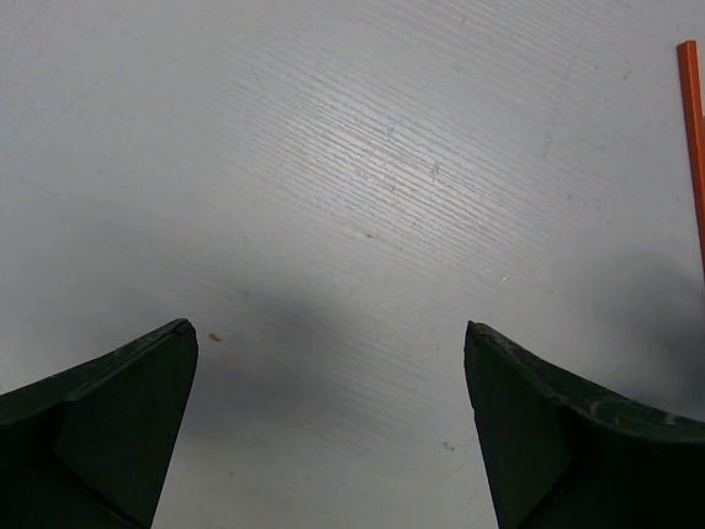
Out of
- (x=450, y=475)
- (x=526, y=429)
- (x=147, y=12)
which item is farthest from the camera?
(x=450, y=475)

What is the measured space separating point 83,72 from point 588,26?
269 millimetres

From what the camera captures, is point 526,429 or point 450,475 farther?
point 450,475

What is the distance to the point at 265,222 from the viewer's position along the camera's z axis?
0.260 metres

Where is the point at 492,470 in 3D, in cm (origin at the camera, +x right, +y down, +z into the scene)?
(3.5, 5.1, 11.9)

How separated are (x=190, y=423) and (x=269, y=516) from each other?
7.1 centimetres

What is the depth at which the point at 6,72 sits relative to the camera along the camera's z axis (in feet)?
0.795

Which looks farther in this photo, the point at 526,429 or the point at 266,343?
the point at 266,343

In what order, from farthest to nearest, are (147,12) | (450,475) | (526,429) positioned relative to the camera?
1. (450,475)
2. (147,12)
3. (526,429)

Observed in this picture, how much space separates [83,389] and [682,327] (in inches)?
12.51

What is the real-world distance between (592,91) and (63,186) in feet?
0.950

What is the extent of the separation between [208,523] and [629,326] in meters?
0.271

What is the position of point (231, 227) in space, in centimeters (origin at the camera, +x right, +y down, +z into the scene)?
(-6.5, -2.0, 25.9)

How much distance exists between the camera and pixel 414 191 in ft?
0.873

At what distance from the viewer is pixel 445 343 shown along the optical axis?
27.5 cm

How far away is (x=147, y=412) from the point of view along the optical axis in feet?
0.370

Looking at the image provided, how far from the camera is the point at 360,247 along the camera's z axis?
0.266 meters

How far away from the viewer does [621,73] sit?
0.271m

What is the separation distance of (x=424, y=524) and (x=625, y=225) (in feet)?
0.692

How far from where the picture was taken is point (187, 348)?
141mm

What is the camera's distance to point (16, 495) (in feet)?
0.225

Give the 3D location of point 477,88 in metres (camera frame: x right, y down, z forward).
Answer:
(0.068, -0.095, 0.264)

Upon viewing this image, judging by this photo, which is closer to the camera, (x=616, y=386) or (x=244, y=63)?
(x=244, y=63)
